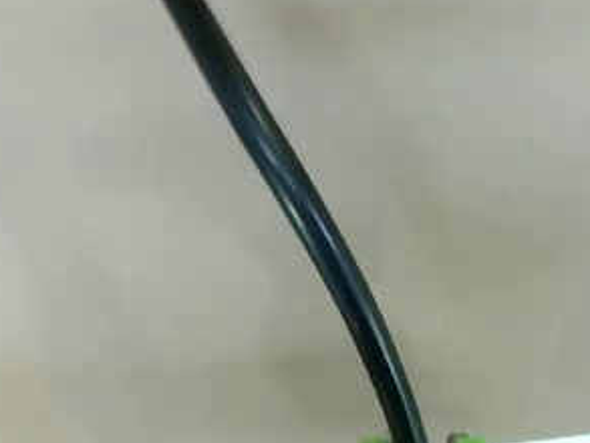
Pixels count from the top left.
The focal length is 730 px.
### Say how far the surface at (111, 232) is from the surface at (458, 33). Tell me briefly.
105 millimeters

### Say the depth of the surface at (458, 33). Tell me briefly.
About 170 millimeters from the camera.

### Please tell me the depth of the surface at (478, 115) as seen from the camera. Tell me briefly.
176 millimeters or so.

